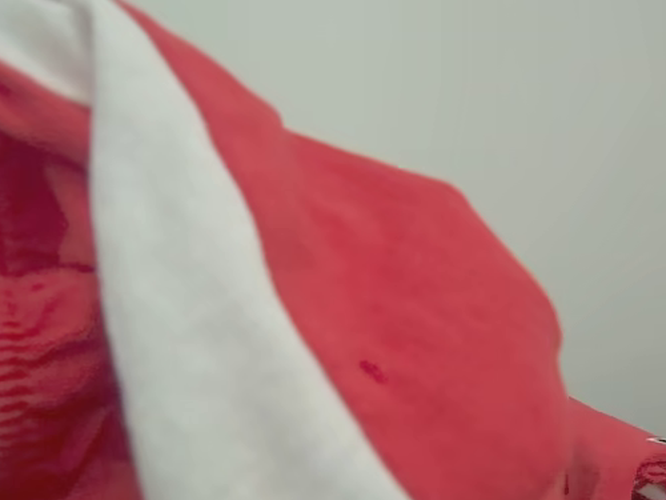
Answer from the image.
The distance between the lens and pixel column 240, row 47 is 63.7 cm.
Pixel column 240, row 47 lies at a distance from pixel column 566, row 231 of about 38.3 cm.
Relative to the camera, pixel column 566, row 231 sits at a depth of 71.6 cm.
